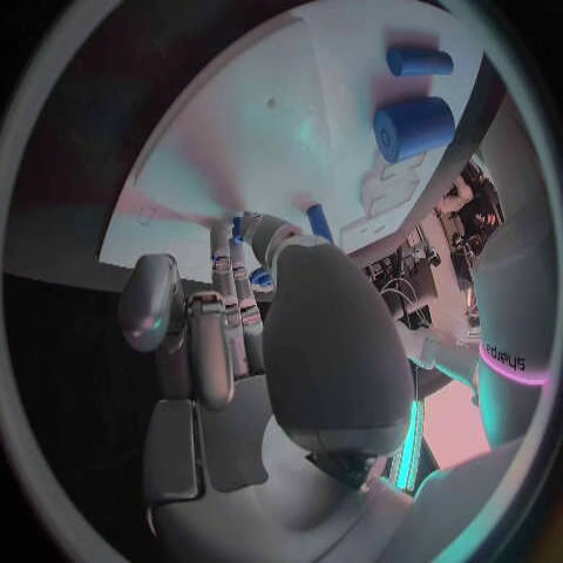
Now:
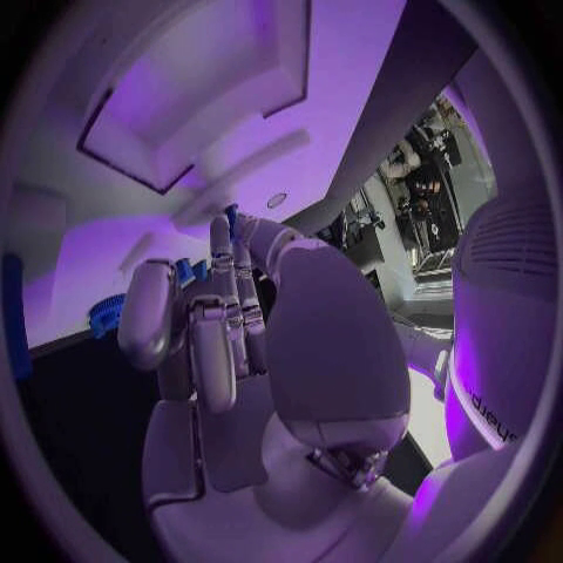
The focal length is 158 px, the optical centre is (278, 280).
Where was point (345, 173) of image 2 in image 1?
[410, 216]
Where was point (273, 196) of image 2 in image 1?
[377, 227]
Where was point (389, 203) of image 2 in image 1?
[445, 239]
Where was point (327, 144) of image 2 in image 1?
[405, 204]
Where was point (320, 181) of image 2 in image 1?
[397, 221]
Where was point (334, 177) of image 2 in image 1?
[404, 219]
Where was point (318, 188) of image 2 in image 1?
[395, 225]
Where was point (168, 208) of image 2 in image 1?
[347, 223]
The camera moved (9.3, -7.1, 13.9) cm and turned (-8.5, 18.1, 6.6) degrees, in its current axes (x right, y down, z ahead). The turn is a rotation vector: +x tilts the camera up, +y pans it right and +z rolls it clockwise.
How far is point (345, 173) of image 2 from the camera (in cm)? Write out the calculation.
Same point in image 1: (410, 216)
Lens distortion: too large to triangulate
Depth ~ 19.4 cm
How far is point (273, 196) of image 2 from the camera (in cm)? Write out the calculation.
Same point in image 1: (377, 227)
Lens distortion: too large to triangulate
Depth ~ 14.9 cm
